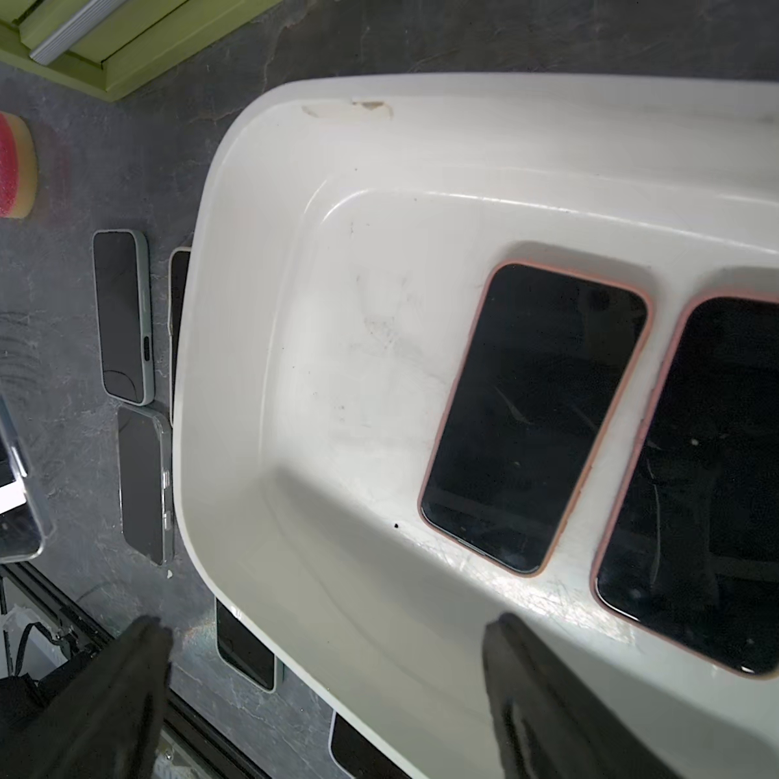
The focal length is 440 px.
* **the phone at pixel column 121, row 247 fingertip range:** 15.3 inches
